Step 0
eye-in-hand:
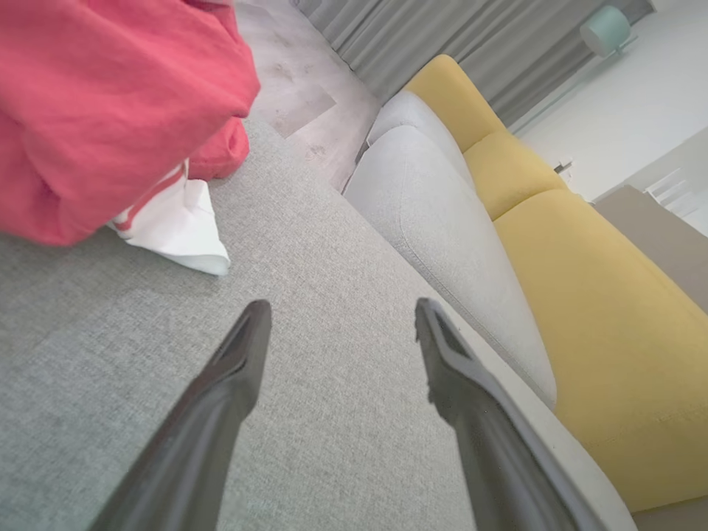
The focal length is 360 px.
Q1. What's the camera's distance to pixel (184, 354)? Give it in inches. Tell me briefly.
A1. 6.0 inches from the camera.

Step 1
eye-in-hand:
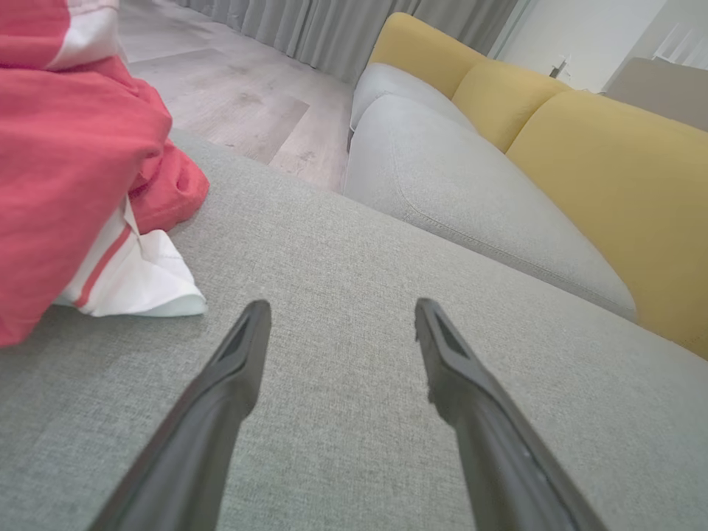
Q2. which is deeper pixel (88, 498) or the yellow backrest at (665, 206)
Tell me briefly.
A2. The yellow backrest at (665, 206) is further.

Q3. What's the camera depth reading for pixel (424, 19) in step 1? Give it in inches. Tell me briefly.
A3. About 123.0 inches from the camera.

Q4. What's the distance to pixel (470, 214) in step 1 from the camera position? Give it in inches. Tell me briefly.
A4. Pixel (470, 214) in step 1 sits about 24.8 inches away.

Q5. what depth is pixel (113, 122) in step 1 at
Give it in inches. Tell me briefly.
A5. It's 5.7 inches away.

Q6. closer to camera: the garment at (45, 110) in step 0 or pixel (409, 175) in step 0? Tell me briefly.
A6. The garment at (45, 110) in step 0, by the look of it.

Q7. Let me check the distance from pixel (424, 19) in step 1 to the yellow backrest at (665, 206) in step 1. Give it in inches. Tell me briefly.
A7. I get 120.1 inches.

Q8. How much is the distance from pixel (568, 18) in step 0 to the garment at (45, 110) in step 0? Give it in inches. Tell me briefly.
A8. Approximately 156.2 inches.

